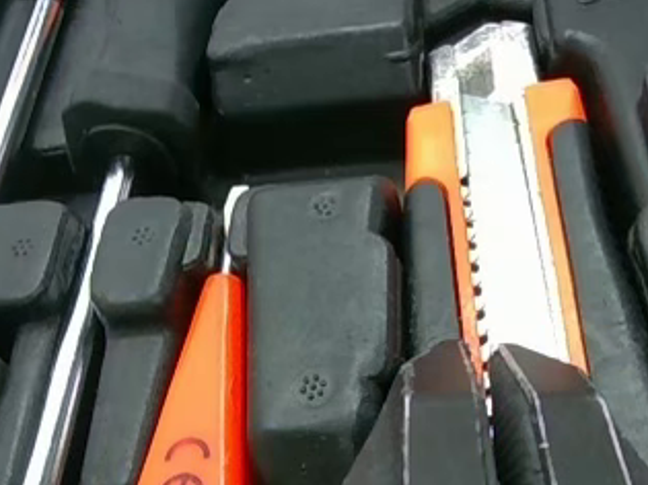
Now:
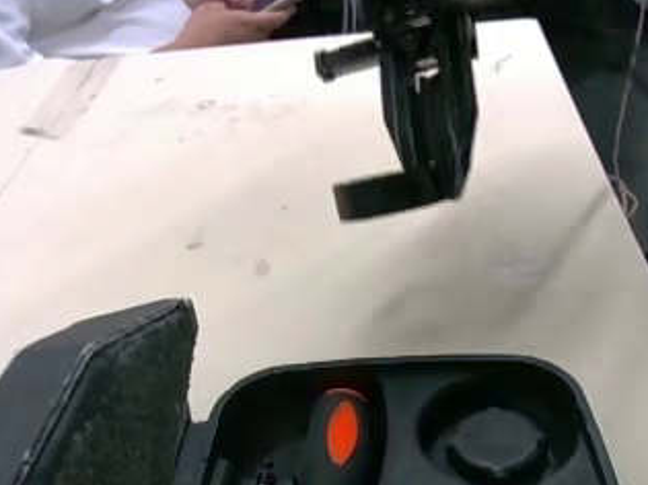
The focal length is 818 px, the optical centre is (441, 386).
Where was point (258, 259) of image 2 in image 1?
out of view
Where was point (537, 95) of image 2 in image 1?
out of view
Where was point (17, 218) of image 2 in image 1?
out of view
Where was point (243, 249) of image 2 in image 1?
out of view
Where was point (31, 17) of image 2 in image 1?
out of view
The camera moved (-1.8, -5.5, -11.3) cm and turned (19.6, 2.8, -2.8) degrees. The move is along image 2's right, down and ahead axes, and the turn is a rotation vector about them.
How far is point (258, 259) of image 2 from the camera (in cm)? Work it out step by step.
Same point in image 1: out of view, so can't triangulate
Estimated depth: about 43.2 cm
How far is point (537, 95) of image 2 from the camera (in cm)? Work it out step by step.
Same point in image 1: out of view, so can't triangulate
Estimated depth: about 58.7 cm
